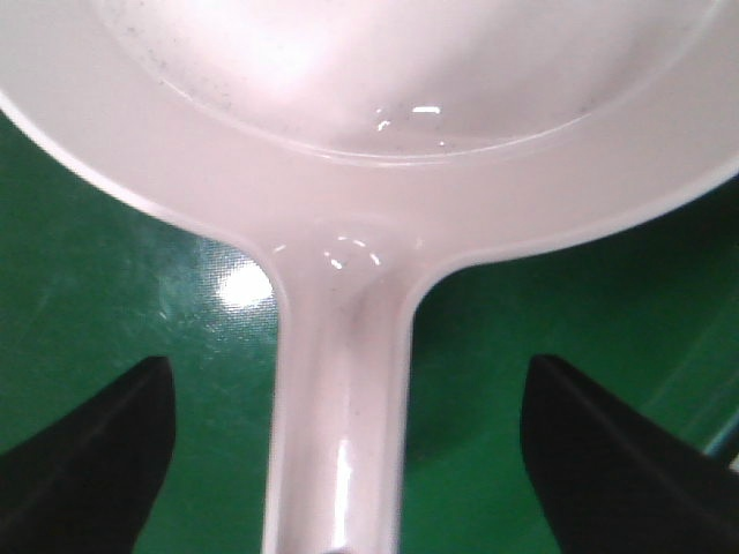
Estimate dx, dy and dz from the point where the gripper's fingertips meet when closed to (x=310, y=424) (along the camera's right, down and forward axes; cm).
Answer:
(-0.9, 0.7, 0.2)

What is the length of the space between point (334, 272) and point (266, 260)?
0.050ft

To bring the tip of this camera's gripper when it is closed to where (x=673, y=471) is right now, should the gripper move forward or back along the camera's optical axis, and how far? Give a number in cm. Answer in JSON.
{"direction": "back", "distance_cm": 4.2}

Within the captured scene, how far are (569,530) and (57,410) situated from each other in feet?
0.66

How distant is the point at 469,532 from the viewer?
218 millimetres

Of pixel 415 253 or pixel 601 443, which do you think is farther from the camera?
pixel 415 253

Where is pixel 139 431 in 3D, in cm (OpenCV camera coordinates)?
(-3.8, 3.2, 10.2)

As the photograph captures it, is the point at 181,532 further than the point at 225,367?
Yes

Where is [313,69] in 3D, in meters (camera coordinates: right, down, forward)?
(-0.011, -0.055, 0.173)

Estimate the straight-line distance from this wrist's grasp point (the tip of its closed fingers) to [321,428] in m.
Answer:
0.01

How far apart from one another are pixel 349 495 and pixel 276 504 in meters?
0.02

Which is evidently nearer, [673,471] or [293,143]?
[673,471]

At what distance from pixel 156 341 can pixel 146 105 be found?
0.309 feet

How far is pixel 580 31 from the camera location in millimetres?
160

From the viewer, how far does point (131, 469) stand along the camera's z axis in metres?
0.10

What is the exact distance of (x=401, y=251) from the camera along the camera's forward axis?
0.13m

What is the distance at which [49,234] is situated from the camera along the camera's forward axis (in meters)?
0.21

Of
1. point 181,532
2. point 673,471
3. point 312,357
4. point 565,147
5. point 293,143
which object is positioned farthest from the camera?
point 181,532

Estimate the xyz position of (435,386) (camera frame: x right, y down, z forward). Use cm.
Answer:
(3.0, 4.8, 20.2)

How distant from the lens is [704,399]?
18.9 cm

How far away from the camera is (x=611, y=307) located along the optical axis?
0.602 ft

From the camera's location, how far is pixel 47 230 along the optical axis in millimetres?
207

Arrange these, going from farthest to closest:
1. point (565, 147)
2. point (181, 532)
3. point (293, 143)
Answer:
point (181, 532)
point (293, 143)
point (565, 147)

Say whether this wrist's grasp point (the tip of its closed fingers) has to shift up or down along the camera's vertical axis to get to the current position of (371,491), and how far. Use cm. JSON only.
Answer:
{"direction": "down", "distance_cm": 2.3}

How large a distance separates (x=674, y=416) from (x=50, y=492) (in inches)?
7.47

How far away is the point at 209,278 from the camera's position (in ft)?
0.66

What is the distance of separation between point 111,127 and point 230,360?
102 millimetres
